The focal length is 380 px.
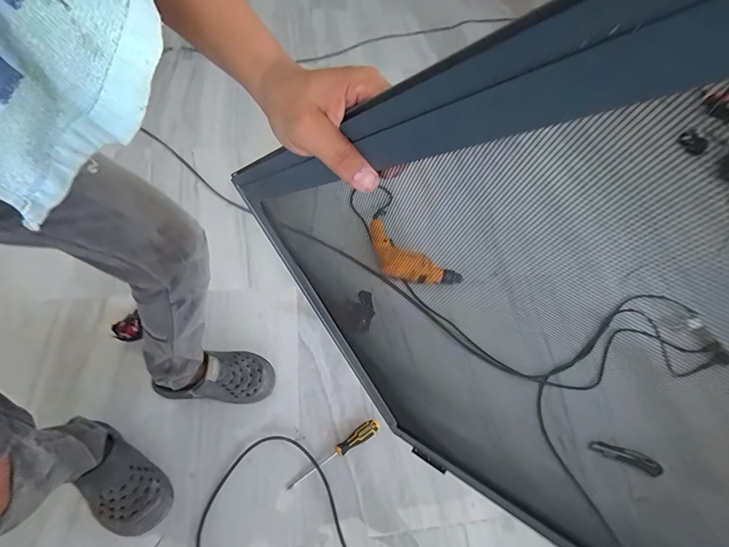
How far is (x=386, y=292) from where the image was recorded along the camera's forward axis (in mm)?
1096

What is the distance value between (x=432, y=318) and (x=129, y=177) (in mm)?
778

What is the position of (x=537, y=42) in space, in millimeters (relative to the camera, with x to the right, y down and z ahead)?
(65, -86, 144)

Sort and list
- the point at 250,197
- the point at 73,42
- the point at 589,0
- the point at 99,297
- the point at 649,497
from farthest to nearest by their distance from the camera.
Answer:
the point at 99,297
the point at 649,497
the point at 250,197
the point at 73,42
the point at 589,0

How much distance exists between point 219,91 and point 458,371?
3.884 ft

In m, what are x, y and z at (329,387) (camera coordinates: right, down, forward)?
(-0.084, 0.277, 0.930)

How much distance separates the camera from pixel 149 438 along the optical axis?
82.0 centimetres

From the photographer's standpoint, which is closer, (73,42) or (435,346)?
(73,42)

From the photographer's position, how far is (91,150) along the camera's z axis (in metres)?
0.279

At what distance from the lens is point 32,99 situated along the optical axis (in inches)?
9.08

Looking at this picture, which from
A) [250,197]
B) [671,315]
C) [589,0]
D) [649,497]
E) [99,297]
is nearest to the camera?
[589,0]

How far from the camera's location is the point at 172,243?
0.541m

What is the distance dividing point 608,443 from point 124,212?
3.536ft

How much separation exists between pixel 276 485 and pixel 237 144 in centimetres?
108.4

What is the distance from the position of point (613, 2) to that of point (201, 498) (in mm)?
947

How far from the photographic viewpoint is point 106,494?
70.2cm

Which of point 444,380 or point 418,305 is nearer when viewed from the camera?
point 444,380

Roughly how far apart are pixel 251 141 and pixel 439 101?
127.5cm

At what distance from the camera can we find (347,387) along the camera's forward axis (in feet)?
3.074

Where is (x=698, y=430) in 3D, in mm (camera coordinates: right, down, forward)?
(817, 384, 940)

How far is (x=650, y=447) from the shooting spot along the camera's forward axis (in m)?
0.894

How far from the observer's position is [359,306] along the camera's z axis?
101.3cm
